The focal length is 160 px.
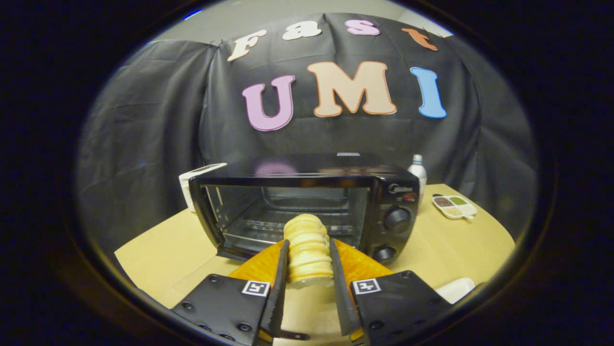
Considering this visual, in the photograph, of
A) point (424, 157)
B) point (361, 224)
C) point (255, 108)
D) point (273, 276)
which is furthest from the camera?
point (255, 108)

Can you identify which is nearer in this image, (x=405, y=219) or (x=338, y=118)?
(x=405, y=219)

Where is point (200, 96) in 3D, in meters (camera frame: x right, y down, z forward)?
(-0.696, -0.602, 0.663)

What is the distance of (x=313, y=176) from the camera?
17.3 centimetres

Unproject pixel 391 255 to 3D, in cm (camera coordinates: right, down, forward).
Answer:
(11.9, 12.8, 18.4)

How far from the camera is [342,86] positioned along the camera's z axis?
53.1 centimetres

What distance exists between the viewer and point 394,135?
0.56m

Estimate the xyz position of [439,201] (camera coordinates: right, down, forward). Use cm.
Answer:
(45.1, 8.7, 41.0)

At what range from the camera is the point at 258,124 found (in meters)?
0.69

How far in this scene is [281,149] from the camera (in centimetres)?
70.4

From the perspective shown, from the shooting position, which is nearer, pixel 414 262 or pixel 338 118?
pixel 414 262

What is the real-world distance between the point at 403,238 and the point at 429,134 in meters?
0.60

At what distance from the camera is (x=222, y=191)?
265 mm

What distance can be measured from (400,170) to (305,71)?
0.66 metres

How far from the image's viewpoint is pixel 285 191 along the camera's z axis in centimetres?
44.3

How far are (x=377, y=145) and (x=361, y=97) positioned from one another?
0.785 feet

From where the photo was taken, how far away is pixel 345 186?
6.64 inches

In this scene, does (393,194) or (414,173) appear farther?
(414,173)

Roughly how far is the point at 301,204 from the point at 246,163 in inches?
7.92

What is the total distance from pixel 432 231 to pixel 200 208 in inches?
20.69

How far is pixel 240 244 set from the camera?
0.27 meters

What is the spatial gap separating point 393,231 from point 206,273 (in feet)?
1.18

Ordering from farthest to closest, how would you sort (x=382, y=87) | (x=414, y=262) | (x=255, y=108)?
(x=255, y=108) > (x=382, y=87) > (x=414, y=262)
